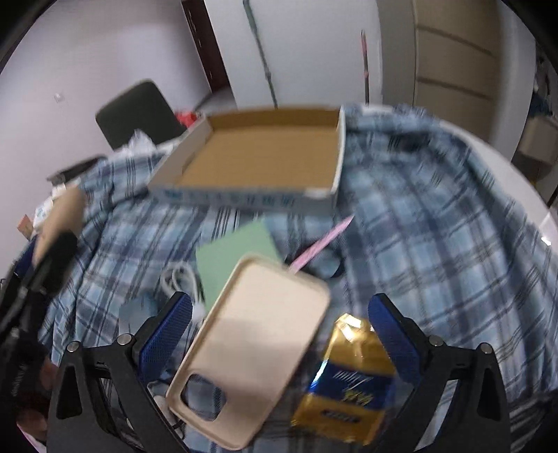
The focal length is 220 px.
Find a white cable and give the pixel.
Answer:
(181, 279)

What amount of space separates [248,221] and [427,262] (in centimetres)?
18.3

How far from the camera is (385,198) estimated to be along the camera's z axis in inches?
7.60

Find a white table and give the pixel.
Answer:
[504,175]

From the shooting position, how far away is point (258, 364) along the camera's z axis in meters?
0.127

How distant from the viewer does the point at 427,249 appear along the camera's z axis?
0.166 meters

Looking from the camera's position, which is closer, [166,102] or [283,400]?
[283,400]

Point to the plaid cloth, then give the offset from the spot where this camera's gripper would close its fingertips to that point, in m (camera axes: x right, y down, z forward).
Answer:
(436,227), offset (0.162, -0.042, 0.048)

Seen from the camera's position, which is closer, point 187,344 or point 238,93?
point 187,344

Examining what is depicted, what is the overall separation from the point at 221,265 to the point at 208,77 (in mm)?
4264

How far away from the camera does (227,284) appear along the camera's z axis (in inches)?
6.04

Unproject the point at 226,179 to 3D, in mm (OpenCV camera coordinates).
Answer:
(-68, -70, 271)

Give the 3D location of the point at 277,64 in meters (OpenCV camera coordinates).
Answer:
(-0.002, -0.989, 0.974)

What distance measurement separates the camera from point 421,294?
0.135m

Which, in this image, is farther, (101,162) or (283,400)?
(101,162)

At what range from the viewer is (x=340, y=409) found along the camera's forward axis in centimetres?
9.7

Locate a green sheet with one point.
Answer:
(237, 254)

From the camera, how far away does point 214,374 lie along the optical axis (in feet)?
0.426

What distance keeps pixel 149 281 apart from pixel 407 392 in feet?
0.872

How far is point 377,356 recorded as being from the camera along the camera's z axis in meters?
0.111

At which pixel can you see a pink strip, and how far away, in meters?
(321, 244), 0.157 meters

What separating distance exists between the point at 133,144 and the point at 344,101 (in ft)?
4.065

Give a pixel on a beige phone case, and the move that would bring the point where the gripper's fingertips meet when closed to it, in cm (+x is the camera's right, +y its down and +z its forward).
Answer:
(251,352), offset (-2.0, 4.7, 0.3)
